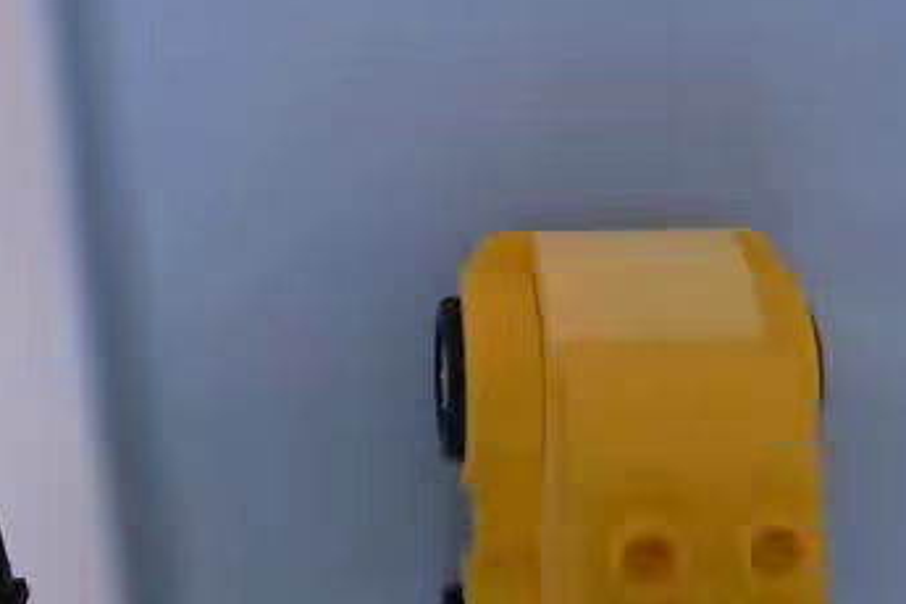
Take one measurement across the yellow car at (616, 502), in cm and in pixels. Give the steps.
Real size ~ 4.7 cm
Opposite edges: (468, 502), (823, 502)
Apparent size = 823 - 468 = 355 px
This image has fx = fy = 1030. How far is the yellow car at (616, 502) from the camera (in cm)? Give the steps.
Distance = focal length * real size / apparent size = 1030 * 4.7 / 355 = 13.6 cm
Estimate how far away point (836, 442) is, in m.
0.19
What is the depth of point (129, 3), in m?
0.18
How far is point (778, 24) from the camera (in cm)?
19.2
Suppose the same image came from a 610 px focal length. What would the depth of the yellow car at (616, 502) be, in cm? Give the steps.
Distance = focal length * real size / apparent size = 610 * 4.7 / 355 = 8.1 cm
